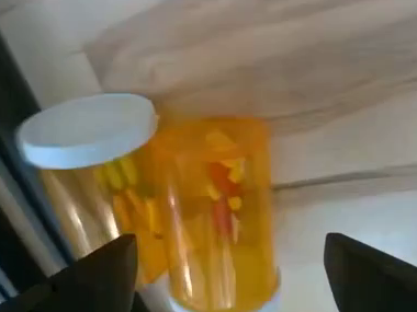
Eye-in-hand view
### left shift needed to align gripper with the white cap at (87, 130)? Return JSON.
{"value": true}

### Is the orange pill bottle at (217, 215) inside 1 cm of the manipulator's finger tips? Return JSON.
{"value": false}

